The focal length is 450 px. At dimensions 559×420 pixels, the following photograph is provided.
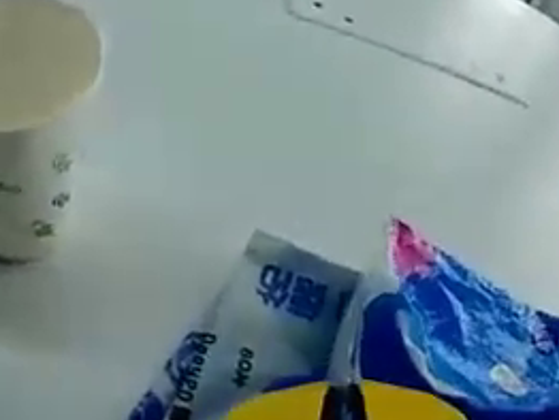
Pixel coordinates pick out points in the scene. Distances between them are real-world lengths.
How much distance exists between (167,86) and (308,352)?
171 millimetres

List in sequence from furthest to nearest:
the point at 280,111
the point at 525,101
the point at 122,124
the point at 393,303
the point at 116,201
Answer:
1. the point at 525,101
2. the point at 280,111
3. the point at 122,124
4. the point at 116,201
5. the point at 393,303

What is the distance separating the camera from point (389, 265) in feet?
0.492

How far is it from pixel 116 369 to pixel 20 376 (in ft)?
0.121

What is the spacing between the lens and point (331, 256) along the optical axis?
215mm

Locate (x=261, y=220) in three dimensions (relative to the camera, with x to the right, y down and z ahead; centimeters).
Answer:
(-0.9, 0.5, 21.5)

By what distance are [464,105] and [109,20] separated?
0.302 m

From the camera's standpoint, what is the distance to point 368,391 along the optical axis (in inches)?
4.03

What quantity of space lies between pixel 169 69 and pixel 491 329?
0.746ft

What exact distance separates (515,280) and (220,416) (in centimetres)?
19.7

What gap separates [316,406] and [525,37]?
77.9 cm

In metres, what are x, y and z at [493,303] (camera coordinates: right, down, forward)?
(0.086, 0.039, 0.166)

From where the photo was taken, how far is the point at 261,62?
301 mm

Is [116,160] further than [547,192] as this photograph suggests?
No

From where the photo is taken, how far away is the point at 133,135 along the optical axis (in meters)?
0.221

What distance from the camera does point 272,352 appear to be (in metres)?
0.160

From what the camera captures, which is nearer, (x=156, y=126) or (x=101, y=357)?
(x=101, y=357)

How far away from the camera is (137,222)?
191 mm

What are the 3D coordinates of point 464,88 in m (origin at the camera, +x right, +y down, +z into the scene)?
(0.176, -0.117, 0.397)

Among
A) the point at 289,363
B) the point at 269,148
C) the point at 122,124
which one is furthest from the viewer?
the point at 269,148

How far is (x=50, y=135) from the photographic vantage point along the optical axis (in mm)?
113

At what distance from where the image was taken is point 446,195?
27.8 centimetres

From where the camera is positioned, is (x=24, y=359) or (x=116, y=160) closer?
(x=24, y=359)
